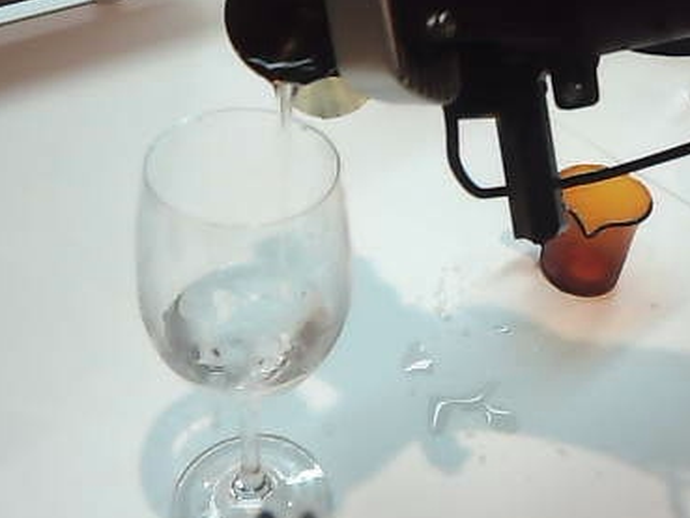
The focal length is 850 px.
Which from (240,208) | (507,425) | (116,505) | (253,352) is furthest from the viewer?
(507,425)

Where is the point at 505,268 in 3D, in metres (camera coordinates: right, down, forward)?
(0.102, 0.006, 0.538)

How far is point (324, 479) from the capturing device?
0.422m

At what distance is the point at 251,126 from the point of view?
300mm

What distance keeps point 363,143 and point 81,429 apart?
0.973ft

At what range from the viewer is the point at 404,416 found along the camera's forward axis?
0.452 metres

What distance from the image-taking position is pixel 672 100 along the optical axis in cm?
69.5

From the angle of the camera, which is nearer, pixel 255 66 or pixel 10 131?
pixel 255 66

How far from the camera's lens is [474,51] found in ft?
0.874

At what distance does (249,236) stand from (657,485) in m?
0.278

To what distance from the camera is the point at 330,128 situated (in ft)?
2.097

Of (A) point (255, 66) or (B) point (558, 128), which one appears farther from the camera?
(B) point (558, 128)

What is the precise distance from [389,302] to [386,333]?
26mm

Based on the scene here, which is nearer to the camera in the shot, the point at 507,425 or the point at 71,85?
the point at 507,425

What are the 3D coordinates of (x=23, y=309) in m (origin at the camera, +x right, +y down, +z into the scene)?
(-0.183, 0.028, 0.493)

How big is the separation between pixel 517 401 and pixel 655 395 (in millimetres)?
78

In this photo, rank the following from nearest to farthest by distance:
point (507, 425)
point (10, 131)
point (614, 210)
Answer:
point (507, 425), point (614, 210), point (10, 131)

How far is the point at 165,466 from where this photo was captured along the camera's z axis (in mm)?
425

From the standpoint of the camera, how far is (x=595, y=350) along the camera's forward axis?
1.612 feet

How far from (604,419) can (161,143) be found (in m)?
0.293

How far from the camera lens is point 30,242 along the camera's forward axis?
534 mm

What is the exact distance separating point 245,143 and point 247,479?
0.577ft

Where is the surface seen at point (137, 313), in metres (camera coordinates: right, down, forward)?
(-0.120, 0.031, 0.497)
